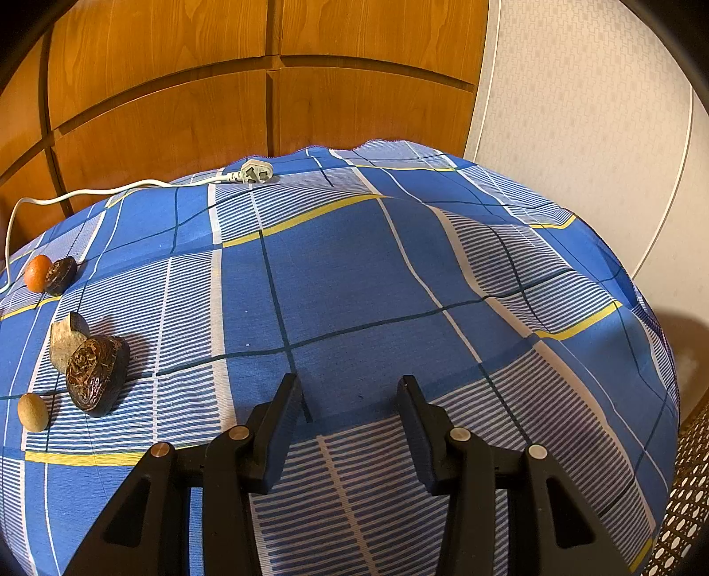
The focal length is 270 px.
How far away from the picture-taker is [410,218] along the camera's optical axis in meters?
0.196

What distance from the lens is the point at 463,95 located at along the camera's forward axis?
380 millimetres

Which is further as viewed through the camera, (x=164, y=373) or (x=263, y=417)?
(x=164, y=373)

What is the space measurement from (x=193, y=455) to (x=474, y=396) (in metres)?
0.127

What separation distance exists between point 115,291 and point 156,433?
0.130m

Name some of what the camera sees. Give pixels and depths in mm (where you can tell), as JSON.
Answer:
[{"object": "dark shell", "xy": [60, 274]}, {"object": "tan wedge", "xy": [66, 340]}, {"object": "plug", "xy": [253, 172], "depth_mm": 262}, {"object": "small tan ball", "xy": [33, 412]}, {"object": "dark wrinkled fruit", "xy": [95, 373]}]

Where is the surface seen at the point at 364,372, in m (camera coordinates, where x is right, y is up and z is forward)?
(0.008, -0.031, 0.131)

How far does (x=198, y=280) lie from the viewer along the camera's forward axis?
16.8 cm

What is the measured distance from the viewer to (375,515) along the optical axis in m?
0.084

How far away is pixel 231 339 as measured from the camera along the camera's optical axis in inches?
5.44

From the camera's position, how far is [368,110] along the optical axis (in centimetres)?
36.2

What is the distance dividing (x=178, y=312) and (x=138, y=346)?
0.116ft

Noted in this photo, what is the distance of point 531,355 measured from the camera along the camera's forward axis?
5.26 inches

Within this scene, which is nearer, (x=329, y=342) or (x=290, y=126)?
(x=329, y=342)

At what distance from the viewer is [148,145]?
26.5 centimetres

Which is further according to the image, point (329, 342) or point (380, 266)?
point (380, 266)

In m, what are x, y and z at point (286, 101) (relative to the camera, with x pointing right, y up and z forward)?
(-0.092, 0.306, 0.309)
